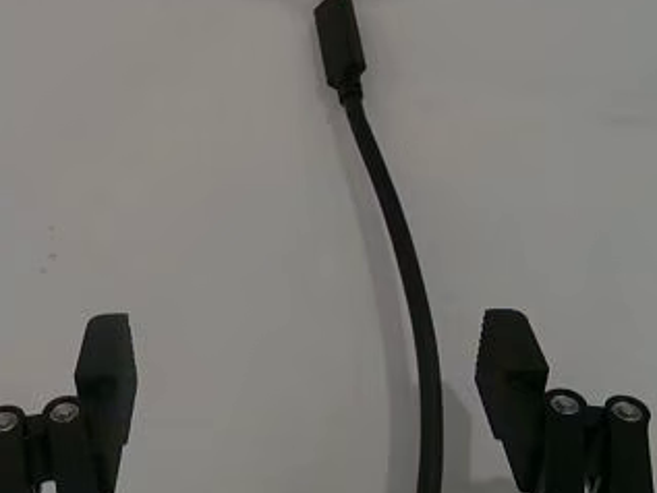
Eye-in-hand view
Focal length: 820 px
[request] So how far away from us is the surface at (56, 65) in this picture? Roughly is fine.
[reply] Looks like 25cm.
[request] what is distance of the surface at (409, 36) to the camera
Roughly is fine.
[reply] Maybe 24cm.
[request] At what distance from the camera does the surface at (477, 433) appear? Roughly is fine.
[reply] The depth is 19cm.
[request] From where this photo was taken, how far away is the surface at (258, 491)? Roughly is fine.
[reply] About 19cm from the camera.
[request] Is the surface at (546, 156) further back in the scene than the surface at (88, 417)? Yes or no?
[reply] Yes
